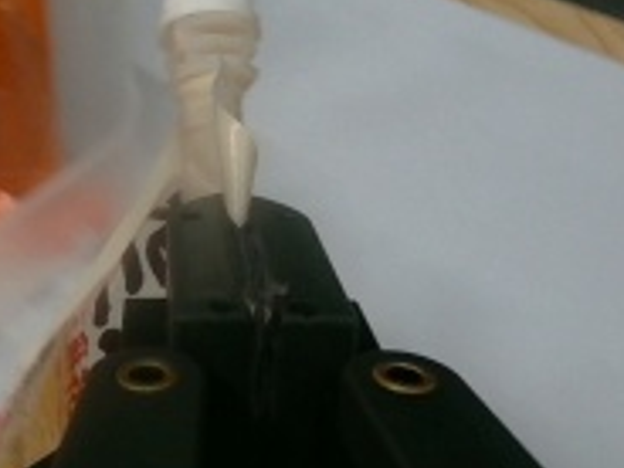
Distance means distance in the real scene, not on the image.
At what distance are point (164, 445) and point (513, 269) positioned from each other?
21.3cm

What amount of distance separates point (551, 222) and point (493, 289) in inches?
1.47

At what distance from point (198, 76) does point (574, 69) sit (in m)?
0.244

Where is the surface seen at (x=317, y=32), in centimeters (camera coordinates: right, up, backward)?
(0.1, 9.1, -34.0)

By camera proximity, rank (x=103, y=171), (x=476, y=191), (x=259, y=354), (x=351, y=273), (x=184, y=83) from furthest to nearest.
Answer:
(x=476, y=191)
(x=351, y=273)
(x=103, y=171)
(x=184, y=83)
(x=259, y=354)

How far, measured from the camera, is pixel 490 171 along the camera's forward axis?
28.8cm

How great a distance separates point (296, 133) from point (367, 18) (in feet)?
0.269

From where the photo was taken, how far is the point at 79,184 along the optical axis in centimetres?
21.5

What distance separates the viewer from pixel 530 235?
0.886ft

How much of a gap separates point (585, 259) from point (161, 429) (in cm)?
22.4

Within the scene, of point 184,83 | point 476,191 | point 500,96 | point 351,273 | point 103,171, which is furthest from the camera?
point 500,96

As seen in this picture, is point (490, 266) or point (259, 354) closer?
point (259, 354)

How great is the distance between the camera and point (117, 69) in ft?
0.749

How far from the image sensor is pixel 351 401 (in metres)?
0.073

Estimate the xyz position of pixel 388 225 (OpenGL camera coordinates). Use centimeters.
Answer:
(2.5, 0.3, -27.0)

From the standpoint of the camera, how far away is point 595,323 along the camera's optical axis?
0.248m

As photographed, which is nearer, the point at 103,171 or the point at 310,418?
the point at 310,418

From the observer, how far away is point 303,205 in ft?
0.896

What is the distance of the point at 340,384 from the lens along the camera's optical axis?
76 mm

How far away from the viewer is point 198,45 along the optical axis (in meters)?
0.118

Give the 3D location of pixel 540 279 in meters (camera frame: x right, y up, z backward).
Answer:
(0.071, -0.015, -0.258)

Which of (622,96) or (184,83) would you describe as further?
(622,96)

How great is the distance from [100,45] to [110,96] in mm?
17
